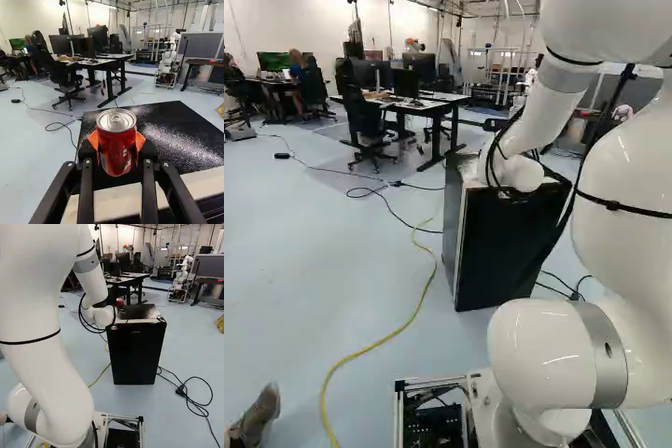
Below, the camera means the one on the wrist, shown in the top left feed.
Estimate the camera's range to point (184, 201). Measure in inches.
3.2in
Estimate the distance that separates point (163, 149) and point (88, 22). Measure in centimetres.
731.7cm
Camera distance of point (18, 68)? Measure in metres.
4.170m
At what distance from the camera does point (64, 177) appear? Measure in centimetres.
10.9cm
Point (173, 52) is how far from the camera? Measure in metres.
2.386m
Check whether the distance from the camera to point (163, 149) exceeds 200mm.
yes
